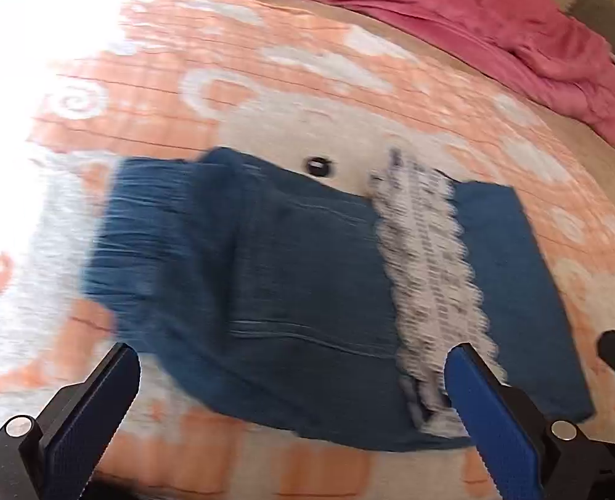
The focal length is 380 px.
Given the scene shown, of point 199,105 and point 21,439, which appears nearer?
point 21,439

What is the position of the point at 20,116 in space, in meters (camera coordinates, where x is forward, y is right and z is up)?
(0.253, -0.255, 0.120)

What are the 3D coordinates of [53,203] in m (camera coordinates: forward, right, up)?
(0.209, -0.167, 0.030)

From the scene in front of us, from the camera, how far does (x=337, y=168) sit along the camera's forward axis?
328 mm

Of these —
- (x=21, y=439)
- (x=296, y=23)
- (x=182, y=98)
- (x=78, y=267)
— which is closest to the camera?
(x=21, y=439)

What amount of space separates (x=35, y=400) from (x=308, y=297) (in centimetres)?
15.6

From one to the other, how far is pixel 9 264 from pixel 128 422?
0.119m

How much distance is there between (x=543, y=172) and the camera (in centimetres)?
48.4

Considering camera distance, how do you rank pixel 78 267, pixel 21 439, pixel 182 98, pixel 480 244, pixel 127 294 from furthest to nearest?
pixel 182 98 > pixel 480 244 > pixel 78 267 > pixel 127 294 > pixel 21 439

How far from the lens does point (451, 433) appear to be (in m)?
0.187

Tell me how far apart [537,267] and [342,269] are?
7.94 inches

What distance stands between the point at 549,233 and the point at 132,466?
0.442 metres

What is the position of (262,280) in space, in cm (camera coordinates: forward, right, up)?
(17.5, -2.1, -1.4)

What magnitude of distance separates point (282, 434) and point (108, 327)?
0.109 metres

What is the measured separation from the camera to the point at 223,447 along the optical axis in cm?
17.2

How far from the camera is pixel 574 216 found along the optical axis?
1.420 feet

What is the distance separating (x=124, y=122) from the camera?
286 millimetres

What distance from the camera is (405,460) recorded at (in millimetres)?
191

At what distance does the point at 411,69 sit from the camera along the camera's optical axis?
1.732 feet

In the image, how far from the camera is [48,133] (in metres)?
0.251

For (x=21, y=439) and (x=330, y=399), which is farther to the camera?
(x=330, y=399)

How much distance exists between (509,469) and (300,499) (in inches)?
5.63
